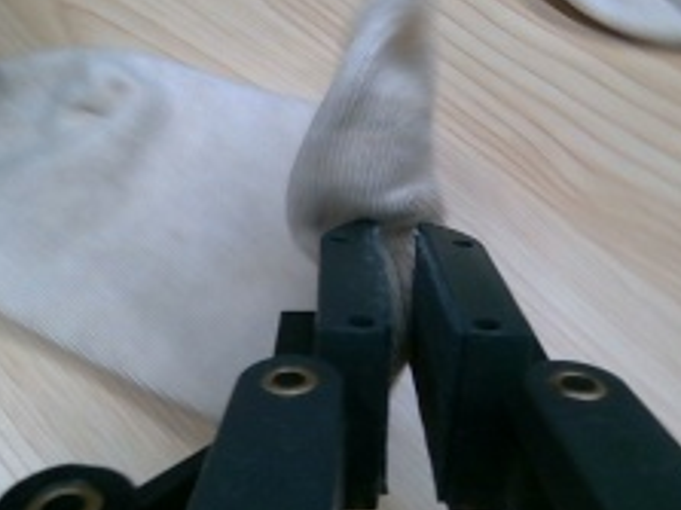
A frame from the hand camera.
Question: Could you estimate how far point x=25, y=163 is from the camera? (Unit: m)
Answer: Estimated at 0.155 meters.

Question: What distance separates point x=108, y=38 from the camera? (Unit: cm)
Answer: 18.6 centimeters.

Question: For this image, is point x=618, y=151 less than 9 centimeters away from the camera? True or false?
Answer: false

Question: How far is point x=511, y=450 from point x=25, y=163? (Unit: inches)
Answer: Close to 5.2 inches.

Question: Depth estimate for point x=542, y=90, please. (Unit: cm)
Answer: It's 18.4 centimeters away.

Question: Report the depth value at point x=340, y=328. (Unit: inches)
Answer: About 3.0 inches.

